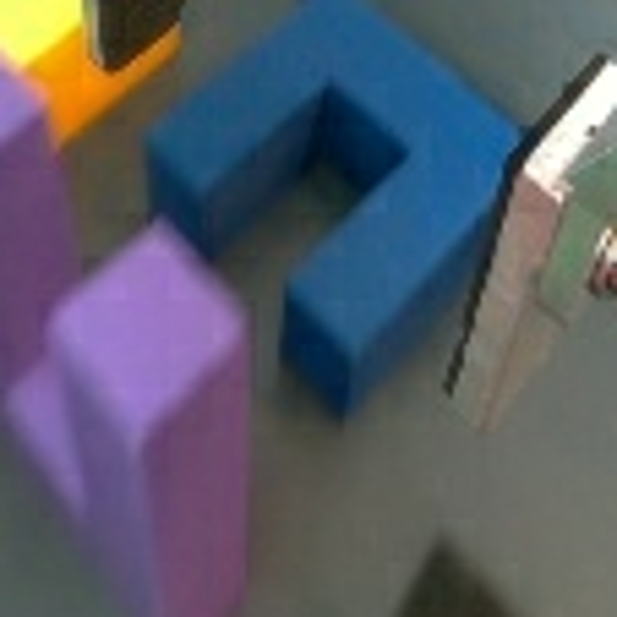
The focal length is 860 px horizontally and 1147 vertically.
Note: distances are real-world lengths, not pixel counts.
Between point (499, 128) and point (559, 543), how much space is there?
11.1 centimetres

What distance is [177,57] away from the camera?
36.6cm

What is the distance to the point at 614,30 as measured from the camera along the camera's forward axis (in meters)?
0.33

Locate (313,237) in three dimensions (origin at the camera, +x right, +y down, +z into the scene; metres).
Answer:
(0.002, -0.020, 0.323)

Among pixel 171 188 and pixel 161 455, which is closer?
pixel 161 455

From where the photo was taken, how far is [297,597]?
0.25 metres

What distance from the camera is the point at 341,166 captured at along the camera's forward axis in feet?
1.11

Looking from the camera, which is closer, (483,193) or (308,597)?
(308,597)

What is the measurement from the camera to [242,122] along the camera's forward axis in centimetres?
30.6

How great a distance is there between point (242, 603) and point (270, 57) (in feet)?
0.50

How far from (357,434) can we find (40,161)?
12.6 centimetres

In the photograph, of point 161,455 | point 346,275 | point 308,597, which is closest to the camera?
point 161,455

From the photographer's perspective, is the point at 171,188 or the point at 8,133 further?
the point at 171,188

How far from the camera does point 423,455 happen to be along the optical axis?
28.2cm

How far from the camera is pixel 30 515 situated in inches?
10.22

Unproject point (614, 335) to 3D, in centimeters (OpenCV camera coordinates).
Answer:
(10.8, 0.8, 31.1)

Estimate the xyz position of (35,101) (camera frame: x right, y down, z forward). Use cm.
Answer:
(-6.6, -3.7, 20.2)

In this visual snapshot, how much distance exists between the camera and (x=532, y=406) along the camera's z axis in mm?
294

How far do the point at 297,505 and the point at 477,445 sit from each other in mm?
62

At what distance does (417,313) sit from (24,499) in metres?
0.14

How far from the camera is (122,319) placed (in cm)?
17.4

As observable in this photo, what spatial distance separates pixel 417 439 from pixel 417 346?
29 mm

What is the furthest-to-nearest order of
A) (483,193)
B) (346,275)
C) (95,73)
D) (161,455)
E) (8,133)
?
1. (95,73)
2. (483,193)
3. (346,275)
4. (8,133)
5. (161,455)
